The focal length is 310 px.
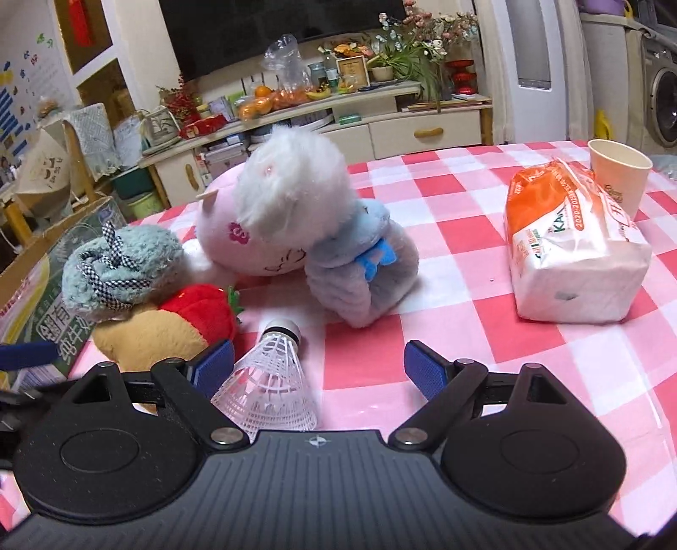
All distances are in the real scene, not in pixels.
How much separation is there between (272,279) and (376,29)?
144.9 centimetres

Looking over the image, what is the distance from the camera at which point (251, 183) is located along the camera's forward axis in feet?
0.516

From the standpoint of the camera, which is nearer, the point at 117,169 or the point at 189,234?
the point at 189,234

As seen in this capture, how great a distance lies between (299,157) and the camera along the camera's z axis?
151 mm

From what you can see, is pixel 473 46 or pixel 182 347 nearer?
pixel 182 347

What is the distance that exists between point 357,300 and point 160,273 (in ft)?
0.422

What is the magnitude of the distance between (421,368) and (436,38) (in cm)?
150.3

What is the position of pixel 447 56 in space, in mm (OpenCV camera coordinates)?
(599, -981, 1137)

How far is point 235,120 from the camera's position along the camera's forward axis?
4.166ft

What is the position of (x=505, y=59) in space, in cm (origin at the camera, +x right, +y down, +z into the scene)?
(76.5, -85.7, 91.0)

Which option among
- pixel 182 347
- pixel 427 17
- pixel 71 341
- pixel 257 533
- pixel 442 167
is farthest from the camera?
pixel 427 17

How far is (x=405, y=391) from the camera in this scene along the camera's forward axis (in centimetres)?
16.9

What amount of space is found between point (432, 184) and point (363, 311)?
0.225 meters

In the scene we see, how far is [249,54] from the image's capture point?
1.222m

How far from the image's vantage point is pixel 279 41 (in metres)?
1.090

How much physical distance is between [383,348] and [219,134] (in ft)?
4.256

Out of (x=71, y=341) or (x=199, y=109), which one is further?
(x=199, y=109)

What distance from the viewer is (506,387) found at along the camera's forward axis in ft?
0.256

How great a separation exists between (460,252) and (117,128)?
6.186 ft

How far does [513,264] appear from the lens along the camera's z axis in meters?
0.199

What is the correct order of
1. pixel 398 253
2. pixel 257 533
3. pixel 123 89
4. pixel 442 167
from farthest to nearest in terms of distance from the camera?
pixel 123 89
pixel 442 167
pixel 398 253
pixel 257 533

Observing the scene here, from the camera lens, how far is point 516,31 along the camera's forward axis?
80.9cm

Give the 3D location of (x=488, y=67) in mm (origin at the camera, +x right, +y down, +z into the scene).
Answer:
(729, -866, 1012)
